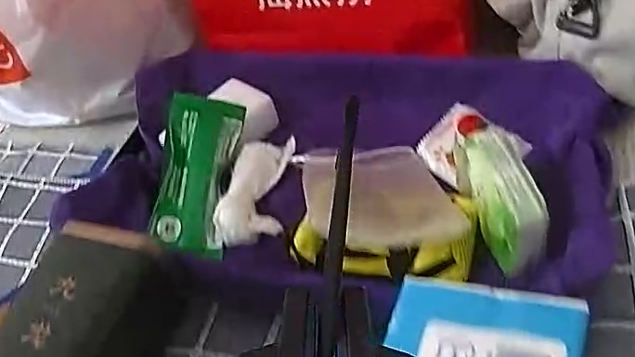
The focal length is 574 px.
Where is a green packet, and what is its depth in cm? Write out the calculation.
Location: (193, 176)
Endpoints: (161, 168), (229, 180)
Apparent size = √((229 − 161)² + (180 − 168)²) = 69 px
Actual size ≈ 4.9 cm
Distance = focal length × actual size / apparent size = 574 × 4.9 / 69 = 40.8 cm
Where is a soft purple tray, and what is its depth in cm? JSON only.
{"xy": [555, 101], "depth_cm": 37.9}
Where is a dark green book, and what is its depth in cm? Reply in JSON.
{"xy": [82, 325], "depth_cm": 27.5}
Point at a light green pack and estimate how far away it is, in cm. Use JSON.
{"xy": [499, 195], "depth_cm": 29.6}
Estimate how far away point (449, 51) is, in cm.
43.3
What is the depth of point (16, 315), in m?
0.286
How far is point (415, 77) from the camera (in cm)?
43.0
